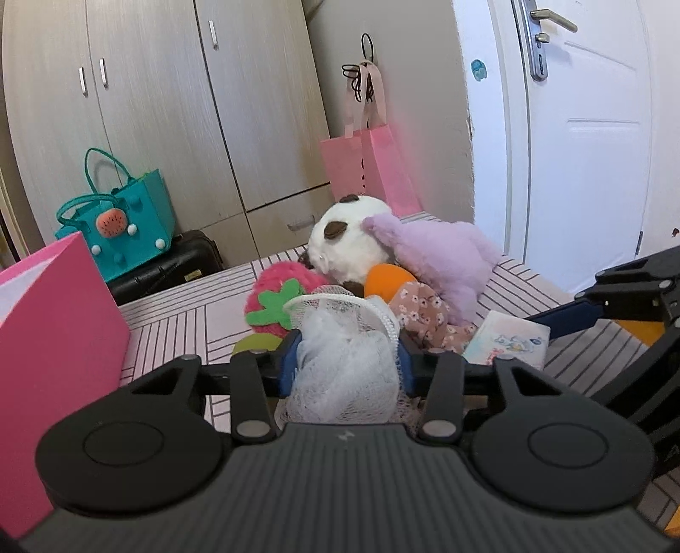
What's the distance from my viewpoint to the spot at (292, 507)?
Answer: Somewhere near 3.7 cm.
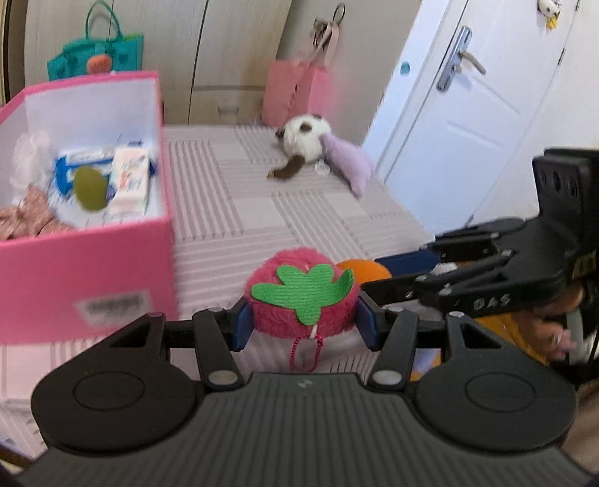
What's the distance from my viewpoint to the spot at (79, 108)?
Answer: Somewhere near 24.4 cm.
